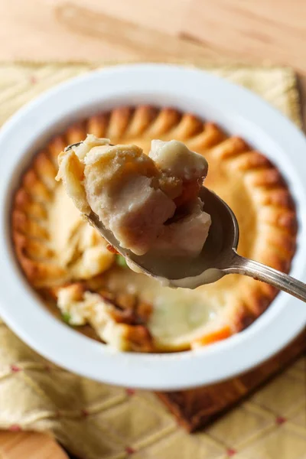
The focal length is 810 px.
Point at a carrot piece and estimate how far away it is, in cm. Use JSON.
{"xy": [213, 336], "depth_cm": 38.6}
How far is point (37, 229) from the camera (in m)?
0.411
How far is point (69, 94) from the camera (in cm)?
42.4
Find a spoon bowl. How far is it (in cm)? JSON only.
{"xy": [186, 265], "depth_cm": 31.3}
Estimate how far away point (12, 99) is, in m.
0.441
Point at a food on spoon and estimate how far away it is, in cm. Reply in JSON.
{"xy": [141, 193], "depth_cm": 29.3}
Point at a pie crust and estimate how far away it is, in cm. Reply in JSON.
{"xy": [89, 255], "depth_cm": 39.9}
